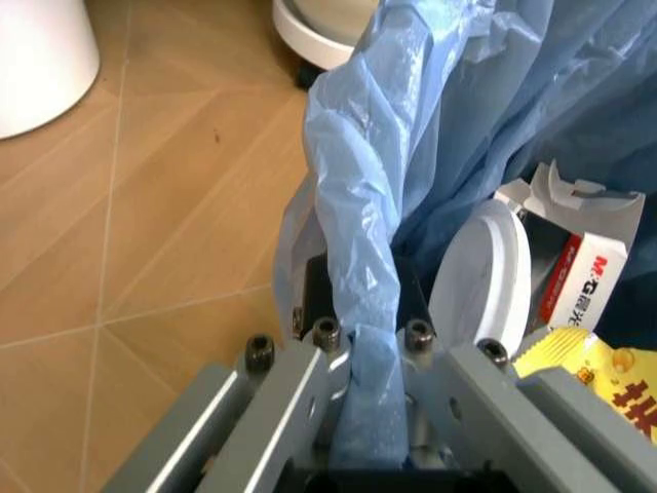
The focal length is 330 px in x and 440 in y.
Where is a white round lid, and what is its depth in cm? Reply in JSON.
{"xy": [482, 287], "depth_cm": 14.7}
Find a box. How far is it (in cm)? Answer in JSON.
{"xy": [580, 223], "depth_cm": 16.5}
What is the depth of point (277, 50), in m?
0.833
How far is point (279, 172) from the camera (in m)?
0.646
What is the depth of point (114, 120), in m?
0.660
